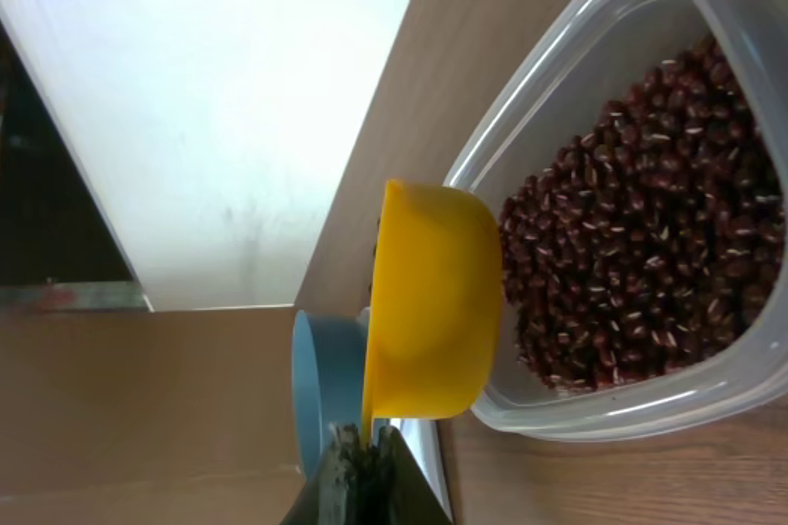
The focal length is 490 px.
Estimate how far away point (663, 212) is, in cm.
15.8
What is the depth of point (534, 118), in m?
0.177
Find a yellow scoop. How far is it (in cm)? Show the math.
Location: (436, 276)
Endpoints: (426, 418), (446, 188)
Apparent size = √((446 − 426)² + (418 − 188)²) = 231 px
Physical size ≈ 5.2 cm
Distance = focal length × physical size ÷ apparent size = 490 × 5.2 ÷ 231 = 11.0 cm
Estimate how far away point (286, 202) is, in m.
0.818
